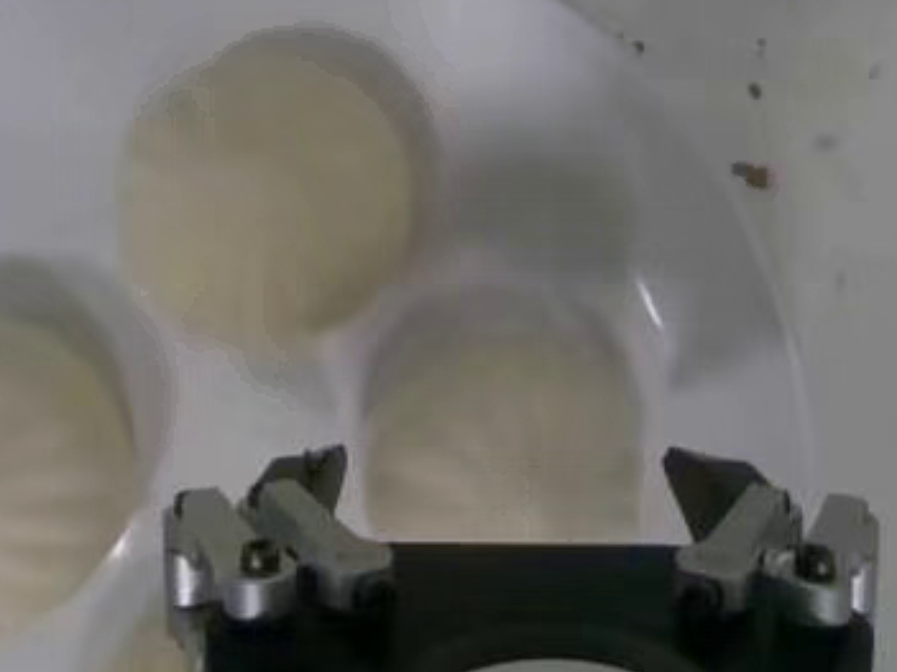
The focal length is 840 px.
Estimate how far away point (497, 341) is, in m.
0.255
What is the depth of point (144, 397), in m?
0.234
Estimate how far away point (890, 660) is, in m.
0.277
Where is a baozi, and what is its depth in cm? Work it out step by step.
Location: (499, 433)
Edges: (369, 438), (637, 438)
Apparent size = 637 − 369 = 268 px
Actual size ≈ 8.3 cm
Distance from the camera = focal length × actual size ÷ apparent size = 840 × 8.3 ÷ 268 = 26.0 cm
